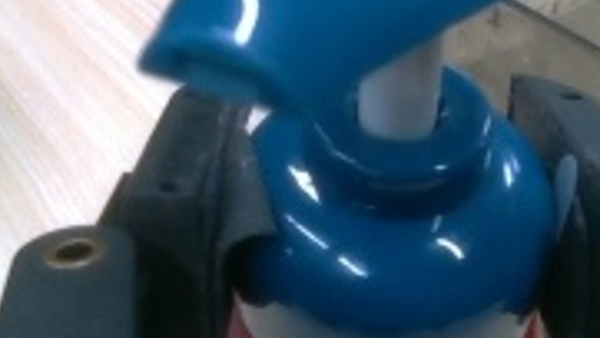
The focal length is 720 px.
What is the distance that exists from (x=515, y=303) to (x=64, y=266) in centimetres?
4.1

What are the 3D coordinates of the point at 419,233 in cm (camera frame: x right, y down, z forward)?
(1.0, 0.5, 6.3)

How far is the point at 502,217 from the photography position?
65 mm

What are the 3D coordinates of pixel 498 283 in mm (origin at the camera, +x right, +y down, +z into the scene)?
(17, 10, 64)

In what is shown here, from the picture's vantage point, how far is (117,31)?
33.1cm

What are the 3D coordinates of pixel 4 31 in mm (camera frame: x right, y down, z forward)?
(-138, -65, 334)

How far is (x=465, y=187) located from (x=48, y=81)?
0.913ft

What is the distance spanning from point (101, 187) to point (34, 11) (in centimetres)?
12.7

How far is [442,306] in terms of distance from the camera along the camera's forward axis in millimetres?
62

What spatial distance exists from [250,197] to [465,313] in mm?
23

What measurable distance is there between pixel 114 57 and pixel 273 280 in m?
0.27

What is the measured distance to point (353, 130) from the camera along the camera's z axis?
0.202 ft

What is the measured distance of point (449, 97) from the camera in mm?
64

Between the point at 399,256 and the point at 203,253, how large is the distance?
19 mm

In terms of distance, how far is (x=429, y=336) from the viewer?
0.06 m

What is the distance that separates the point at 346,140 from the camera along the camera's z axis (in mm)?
61

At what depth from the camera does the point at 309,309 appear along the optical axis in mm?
65

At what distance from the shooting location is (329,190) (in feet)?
0.21
